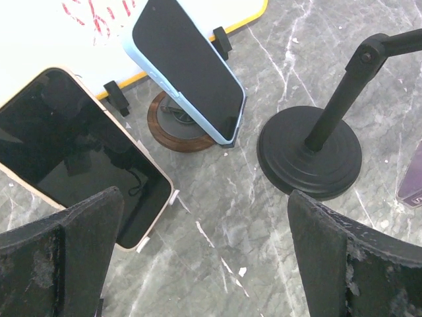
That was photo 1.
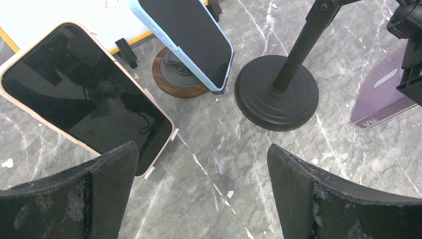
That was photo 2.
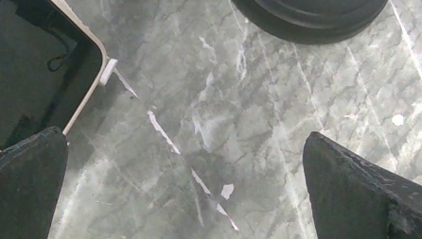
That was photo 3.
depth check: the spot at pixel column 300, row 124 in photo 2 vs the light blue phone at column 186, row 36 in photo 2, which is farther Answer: the spot at pixel column 300, row 124 in photo 2
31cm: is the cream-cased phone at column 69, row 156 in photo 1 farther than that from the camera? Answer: no
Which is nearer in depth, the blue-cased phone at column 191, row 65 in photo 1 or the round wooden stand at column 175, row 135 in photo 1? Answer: the blue-cased phone
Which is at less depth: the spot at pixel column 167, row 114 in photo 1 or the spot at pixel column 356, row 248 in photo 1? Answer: the spot at pixel column 356, row 248 in photo 1
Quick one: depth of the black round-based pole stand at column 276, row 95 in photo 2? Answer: around 28.3cm
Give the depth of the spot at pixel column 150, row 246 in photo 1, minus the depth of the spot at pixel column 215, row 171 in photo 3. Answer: 3.5cm
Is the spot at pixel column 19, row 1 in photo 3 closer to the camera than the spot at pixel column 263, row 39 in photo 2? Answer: yes
